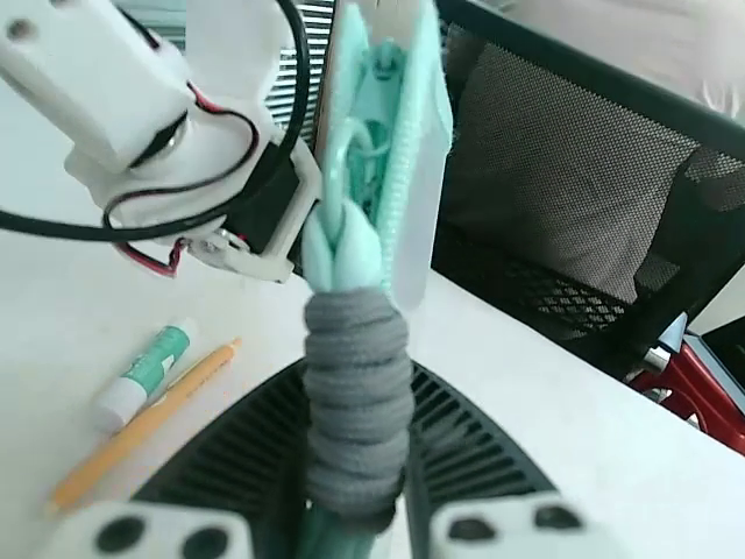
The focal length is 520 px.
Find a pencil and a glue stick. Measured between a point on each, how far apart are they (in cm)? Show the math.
Pencil: pixel (143, 425), depth ≈ 28.4 cm
Glue stick: pixel (120, 402), depth ≈ 27.9 cm
Difference across the image ≈ 1.7 cm
Depth difference = 28.4 - 27.9 = 0.5 cm
Straight-line distance = √(difference across the image² + depth difference²) = √(1.7² + 0.5²) = 1.8 cm
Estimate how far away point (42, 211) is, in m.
0.40
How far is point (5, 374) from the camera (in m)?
0.29
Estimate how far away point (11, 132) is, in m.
0.47
